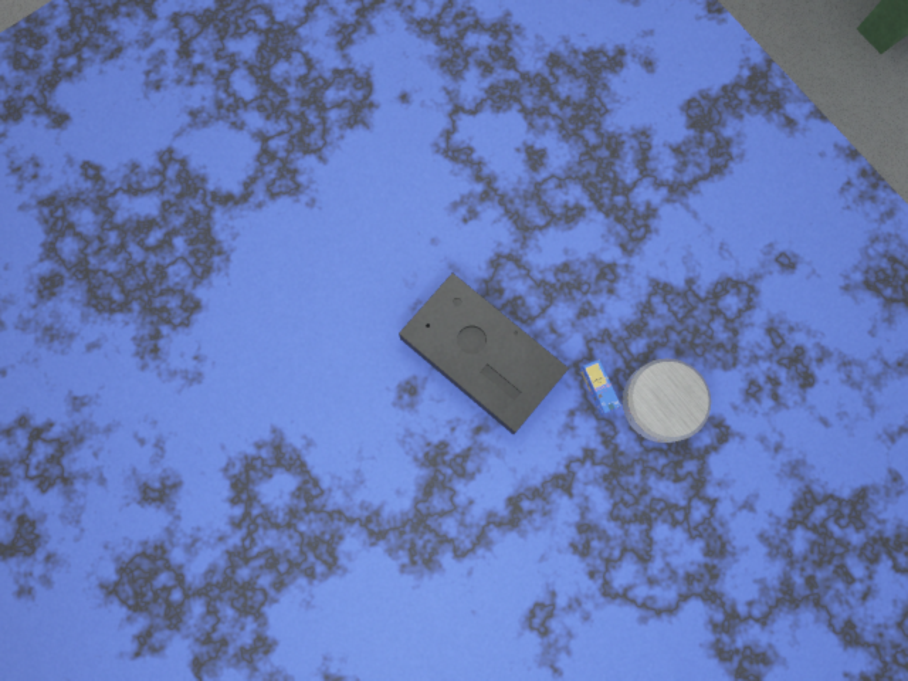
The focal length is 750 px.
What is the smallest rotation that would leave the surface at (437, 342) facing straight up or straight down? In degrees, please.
0 deg.

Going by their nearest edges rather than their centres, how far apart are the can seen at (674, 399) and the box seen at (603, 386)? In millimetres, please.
6 millimeters.

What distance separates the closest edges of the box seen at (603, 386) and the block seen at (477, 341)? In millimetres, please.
16 millimeters.

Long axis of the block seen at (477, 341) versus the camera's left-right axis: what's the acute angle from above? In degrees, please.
40 deg.

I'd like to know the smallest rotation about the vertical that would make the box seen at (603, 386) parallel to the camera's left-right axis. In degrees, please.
67 deg.

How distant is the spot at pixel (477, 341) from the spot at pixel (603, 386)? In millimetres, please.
139 millimeters.

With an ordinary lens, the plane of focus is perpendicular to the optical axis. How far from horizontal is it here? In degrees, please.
11 deg.

